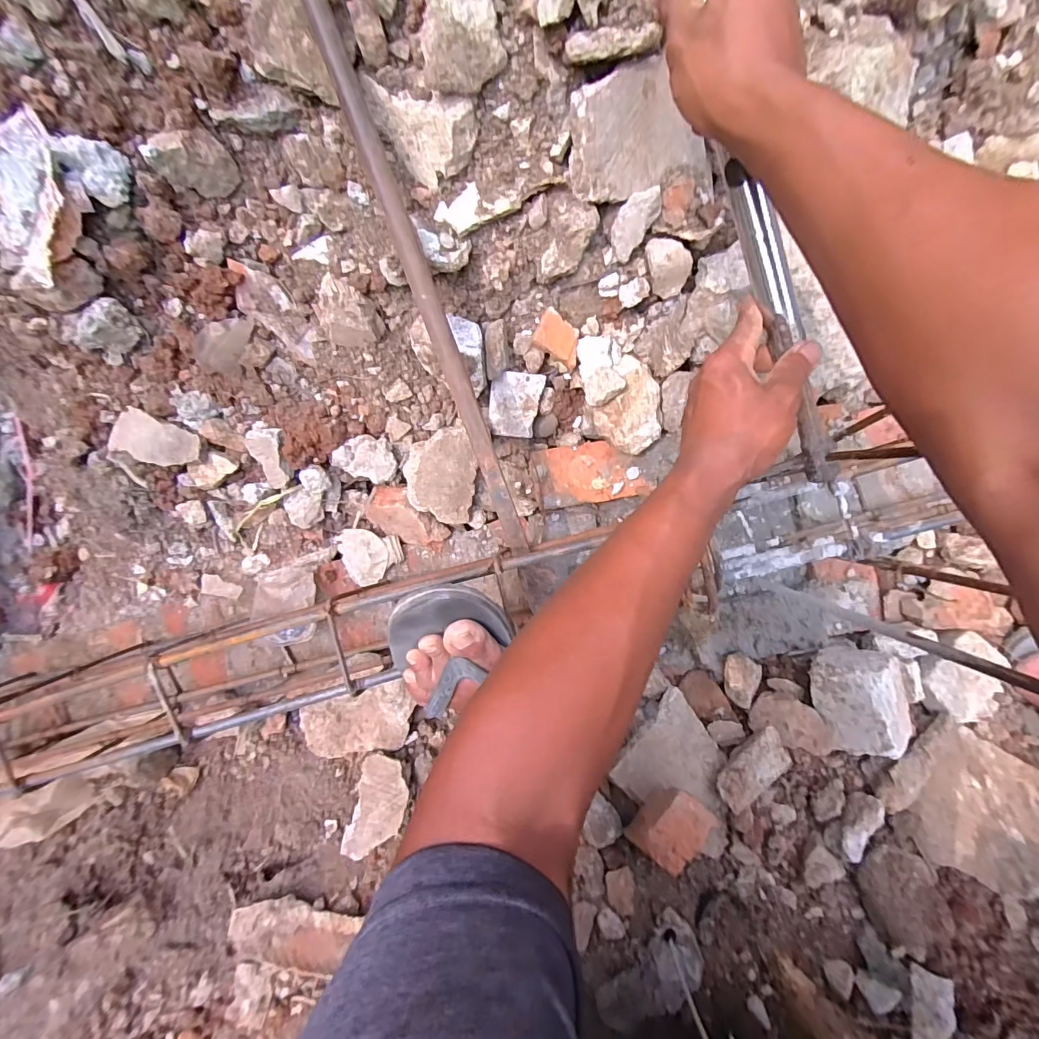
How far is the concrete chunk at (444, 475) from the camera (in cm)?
57.0
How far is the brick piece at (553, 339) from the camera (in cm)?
55.8
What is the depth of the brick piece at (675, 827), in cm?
49.9
